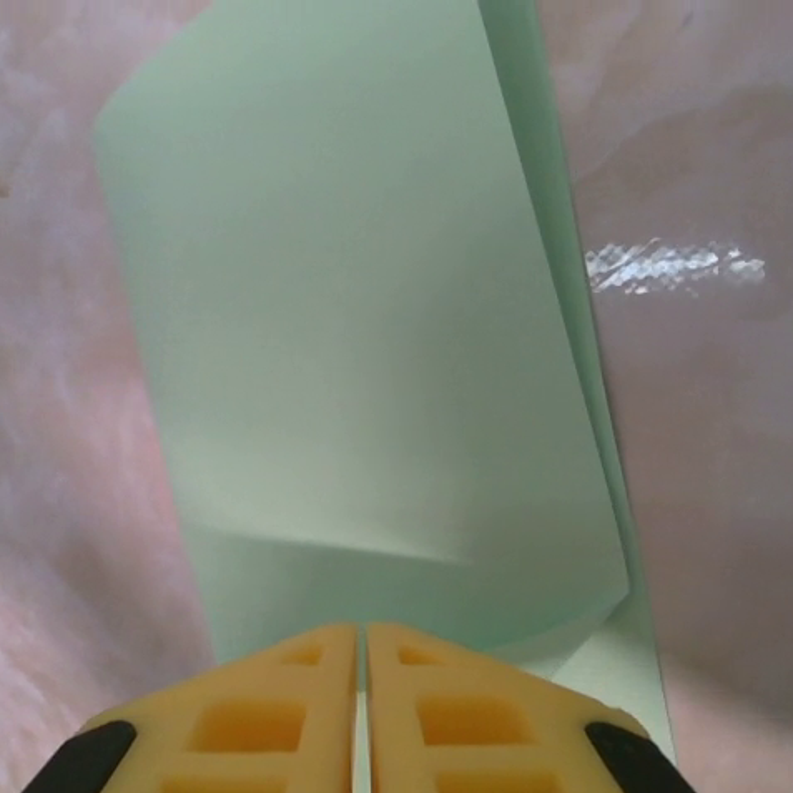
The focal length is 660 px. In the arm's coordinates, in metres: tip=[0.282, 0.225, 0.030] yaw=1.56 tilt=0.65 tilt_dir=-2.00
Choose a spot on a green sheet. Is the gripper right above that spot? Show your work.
Green sheet: pixel (386, 433)
Spot straight below the gripper: (436, 592)
Offset right in the picture ≈ -0.009 m
Offset up in the picture ≈ 0.027 m
Picture right, in the arm's axes = (cos(yaw), sin(yaw)) = (cos(1.56), sin(1.56)) = (0.011, 1.000)
Picture up, in the arm's axes = (-sin(yaw), cos(yaw)) = (-1.000, 0.011)
Move = offset right × picture right + offset up × picture up = -0.009 × (0.011, 1.000) + 0.027 × (-1.000, 0.011) = (-0.027, -0.009) m
Goal = tip + move = (0.282, 0.225) + (-0.027, -0.009) = (0.255, 0.216) m
Length of the move = √((-0.027)² + (-0.009)²) = 0.028 m
Lined up (within 0.02 m)? 0.028 ≥ 0.02, so no
